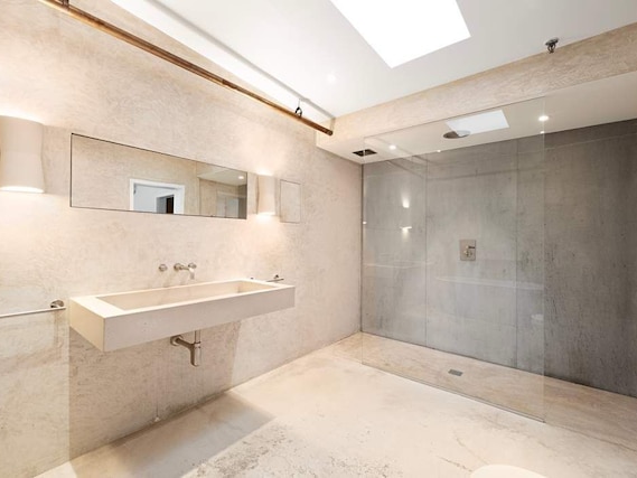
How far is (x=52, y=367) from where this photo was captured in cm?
161

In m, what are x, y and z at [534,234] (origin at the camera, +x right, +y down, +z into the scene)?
(2.07, -0.04, 2.88)

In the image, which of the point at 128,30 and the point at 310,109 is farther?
the point at 310,109

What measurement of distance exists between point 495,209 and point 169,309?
116 inches

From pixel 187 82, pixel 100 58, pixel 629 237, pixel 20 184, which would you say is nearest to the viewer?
pixel 20 184

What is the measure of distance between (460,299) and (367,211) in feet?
4.81

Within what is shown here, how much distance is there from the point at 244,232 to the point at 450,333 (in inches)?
96.6

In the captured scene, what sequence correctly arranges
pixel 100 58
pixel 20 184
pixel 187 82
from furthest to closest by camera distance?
pixel 187 82 > pixel 100 58 > pixel 20 184

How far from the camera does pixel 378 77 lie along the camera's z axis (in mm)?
2453

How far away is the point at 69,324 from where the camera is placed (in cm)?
167

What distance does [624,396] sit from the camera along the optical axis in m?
2.54

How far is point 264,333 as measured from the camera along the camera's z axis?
9.25ft

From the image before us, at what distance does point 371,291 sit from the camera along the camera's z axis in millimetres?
3927

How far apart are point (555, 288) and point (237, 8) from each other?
138 inches

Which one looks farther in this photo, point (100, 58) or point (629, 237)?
point (629, 237)

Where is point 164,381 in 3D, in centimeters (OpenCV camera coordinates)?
(-110, 101, 209)

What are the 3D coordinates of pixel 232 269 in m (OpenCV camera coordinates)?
(-0.74, 0.26, 2.52)

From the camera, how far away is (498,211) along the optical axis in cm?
292

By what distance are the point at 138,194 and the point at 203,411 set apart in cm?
165

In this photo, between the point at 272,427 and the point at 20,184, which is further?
the point at 272,427

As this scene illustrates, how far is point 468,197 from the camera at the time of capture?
10.2ft

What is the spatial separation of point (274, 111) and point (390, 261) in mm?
2115

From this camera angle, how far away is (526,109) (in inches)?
92.1
